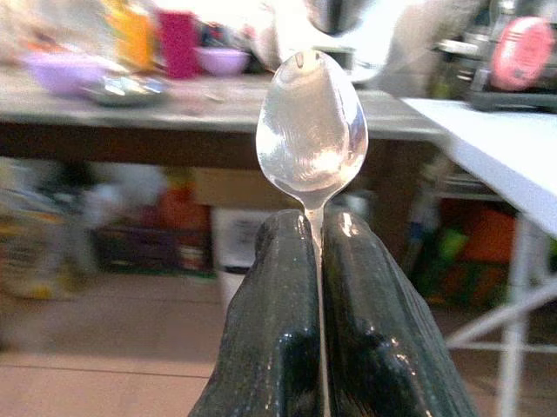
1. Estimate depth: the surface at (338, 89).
0.121 m.
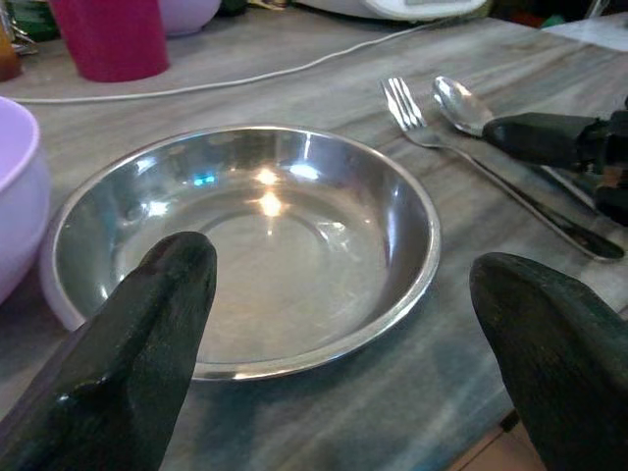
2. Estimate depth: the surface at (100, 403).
0.054 m.
